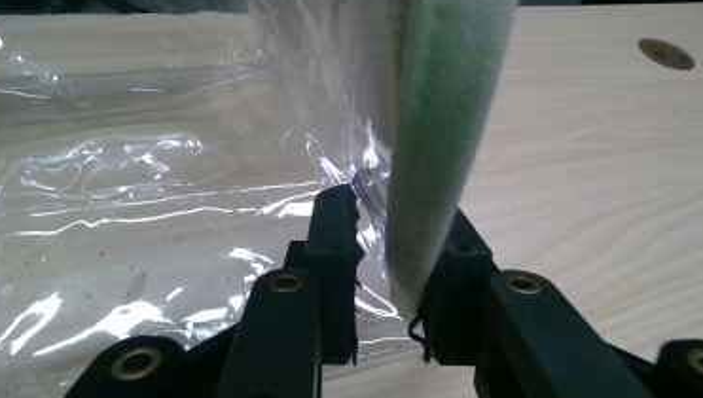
(1) Need depth of pixel (637, 201) from the camera. In mm, please.
Solution: 251 millimeters
(2) Farther one, pixel (209, 357) or pixel (2, 209)?
Solution: pixel (2, 209)
(3) Is distance camera to pixel (531, 209) smaller than 300 millimeters? Reply YES or NO.
Solution: YES
(4) Pixel (54, 67) is less than 100 millimeters from camera, true? Reply YES or NO.
Solution: NO
